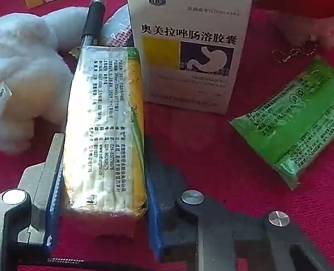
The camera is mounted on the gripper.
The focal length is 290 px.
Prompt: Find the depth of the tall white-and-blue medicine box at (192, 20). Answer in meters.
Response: roughly 0.110m

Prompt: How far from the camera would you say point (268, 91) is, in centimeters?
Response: roughly 17.1cm

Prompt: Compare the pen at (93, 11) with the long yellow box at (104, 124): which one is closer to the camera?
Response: the long yellow box

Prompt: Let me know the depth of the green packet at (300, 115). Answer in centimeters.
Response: roughly 15.1cm

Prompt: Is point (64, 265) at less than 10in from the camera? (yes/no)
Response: yes

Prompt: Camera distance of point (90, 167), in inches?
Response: roughly 3.7in

